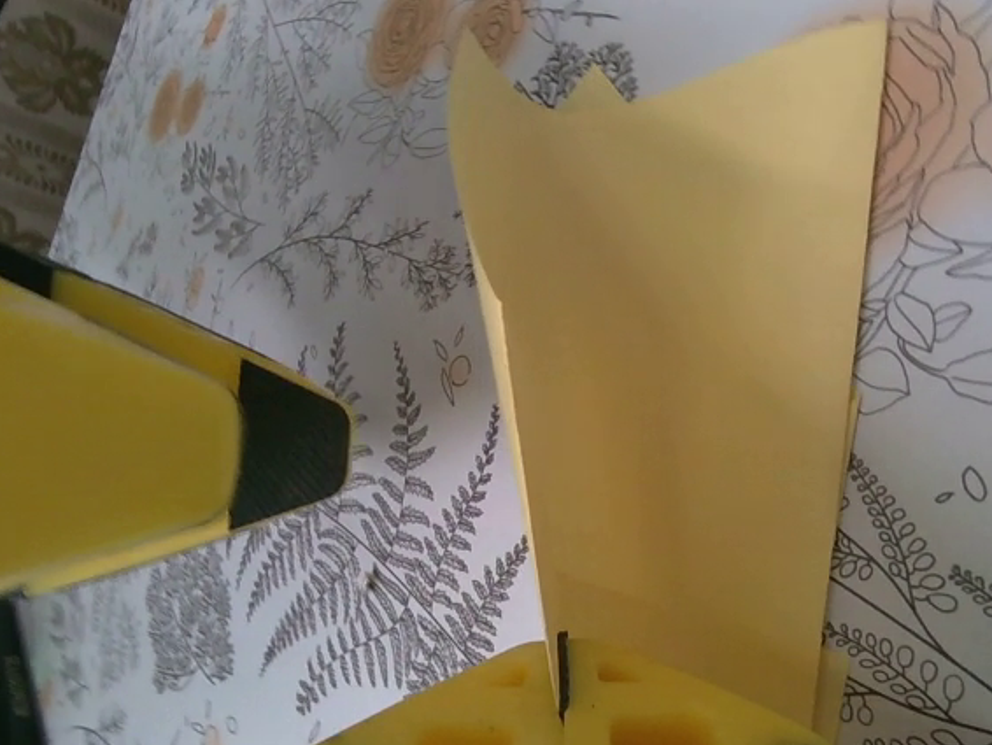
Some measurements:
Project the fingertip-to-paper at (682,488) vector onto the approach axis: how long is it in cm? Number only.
2.7

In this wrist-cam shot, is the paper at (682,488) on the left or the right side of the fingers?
right

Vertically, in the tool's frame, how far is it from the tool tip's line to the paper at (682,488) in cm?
up by 1.3

